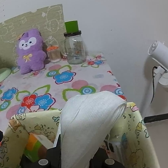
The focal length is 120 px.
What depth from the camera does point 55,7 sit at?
508mm

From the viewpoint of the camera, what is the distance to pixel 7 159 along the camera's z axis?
120 millimetres

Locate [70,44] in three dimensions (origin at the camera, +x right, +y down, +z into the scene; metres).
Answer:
(-0.053, -0.165, 0.488)

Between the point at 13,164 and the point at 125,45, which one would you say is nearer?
the point at 13,164

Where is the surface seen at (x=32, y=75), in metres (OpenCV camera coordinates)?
(-0.219, -0.040, 0.496)

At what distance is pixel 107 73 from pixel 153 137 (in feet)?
2.98

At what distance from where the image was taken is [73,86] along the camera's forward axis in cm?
39.1

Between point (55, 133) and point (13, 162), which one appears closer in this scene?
point (13, 162)

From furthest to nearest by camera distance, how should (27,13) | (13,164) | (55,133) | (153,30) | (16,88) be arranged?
(153,30), (27,13), (16,88), (55,133), (13,164)

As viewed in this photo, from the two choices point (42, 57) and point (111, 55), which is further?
point (111, 55)

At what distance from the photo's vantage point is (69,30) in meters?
0.46

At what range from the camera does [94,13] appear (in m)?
0.54

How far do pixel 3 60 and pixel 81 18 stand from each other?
0.50 metres

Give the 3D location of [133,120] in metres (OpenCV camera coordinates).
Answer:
(0.070, 0.048, 0.159)

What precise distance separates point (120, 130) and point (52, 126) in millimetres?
116

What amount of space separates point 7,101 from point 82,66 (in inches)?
12.65

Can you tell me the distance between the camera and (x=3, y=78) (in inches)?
20.82

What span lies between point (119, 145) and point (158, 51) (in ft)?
1.60

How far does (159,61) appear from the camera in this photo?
1.705 ft

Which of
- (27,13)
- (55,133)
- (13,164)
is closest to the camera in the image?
(13,164)

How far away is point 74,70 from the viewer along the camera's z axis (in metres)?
0.49

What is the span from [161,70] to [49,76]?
537mm

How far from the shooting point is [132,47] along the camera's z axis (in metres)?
0.65
